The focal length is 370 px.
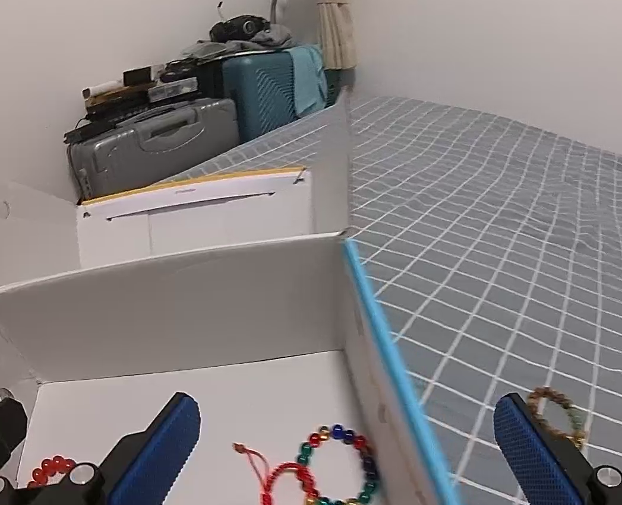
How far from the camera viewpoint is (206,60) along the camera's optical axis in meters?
0.946

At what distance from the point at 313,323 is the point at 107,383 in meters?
0.210

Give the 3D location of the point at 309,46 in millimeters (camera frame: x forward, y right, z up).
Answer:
(1116, -24, 710)

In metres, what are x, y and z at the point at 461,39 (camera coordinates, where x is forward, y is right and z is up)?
(0.967, 0.455, 0.709)

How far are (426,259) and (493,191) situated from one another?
0.330 meters

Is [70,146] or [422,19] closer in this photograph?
[70,146]

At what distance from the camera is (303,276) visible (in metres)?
0.271

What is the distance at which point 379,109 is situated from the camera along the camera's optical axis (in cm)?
110.1

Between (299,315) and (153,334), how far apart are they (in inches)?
4.92

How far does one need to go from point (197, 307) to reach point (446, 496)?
8.67 inches

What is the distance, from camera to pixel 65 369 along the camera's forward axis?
0.287 meters

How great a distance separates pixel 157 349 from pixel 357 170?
0.584 metres

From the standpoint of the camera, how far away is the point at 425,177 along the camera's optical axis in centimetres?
72.5

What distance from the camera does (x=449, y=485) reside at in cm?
11.3

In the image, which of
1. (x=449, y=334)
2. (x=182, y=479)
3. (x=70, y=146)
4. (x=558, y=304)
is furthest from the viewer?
(x=70, y=146)

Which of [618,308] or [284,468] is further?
[618,308]

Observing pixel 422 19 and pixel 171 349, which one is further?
pixel 422 19

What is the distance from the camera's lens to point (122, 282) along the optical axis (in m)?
0.249

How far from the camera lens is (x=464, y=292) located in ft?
1.296

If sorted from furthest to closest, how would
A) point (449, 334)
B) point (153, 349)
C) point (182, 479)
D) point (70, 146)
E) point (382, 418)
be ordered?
1. point (70, 146)
2. point (449, 334)
3. point (153, 349)
4. point (182, 479)
5. point (382, 418)

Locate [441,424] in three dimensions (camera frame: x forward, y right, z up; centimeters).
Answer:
(24.9, 10.0, -13.3)

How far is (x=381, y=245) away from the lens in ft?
1.617

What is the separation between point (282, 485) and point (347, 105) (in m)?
1.150
